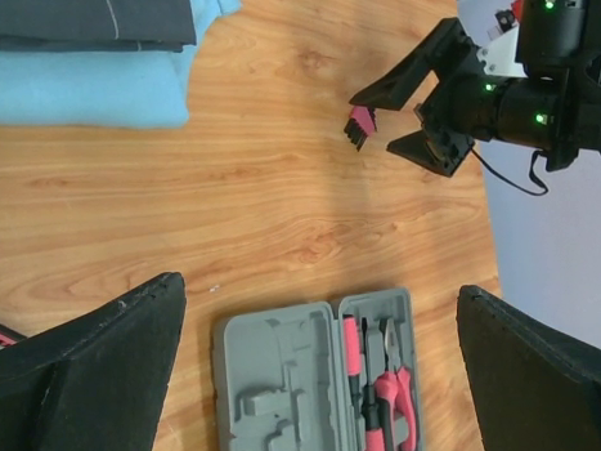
- What distance is the point at (354,199) from the camera at? No need to be exact.
- The depth is 538 mm.
- Report the depth value at the point at (106,338). No need to be exact.
- Maybe 99 mm.
- what's the real distance the point at (354,199) to the point at (31,394)
No need to be exact.
- 476 mm or so.
- How far would I have to move to get from the point at (337,13) to the point at (41,369) in a straight line? No need to be exact.
- It's about 541 mm.
- What depth would a depth sensor at the camera report for the point at (269,147)? No need to be exact.
- I'd estimate 457 mm.
- Please verify whether the lens is less than 120 mm from the point at (41,369). Write 1 for yes and 0 for no.
- 1
